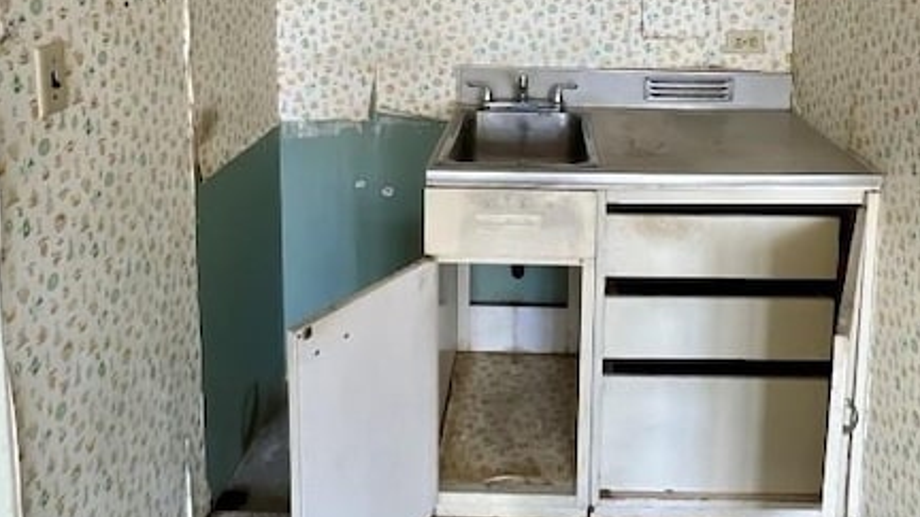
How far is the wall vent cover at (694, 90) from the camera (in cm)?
320.5
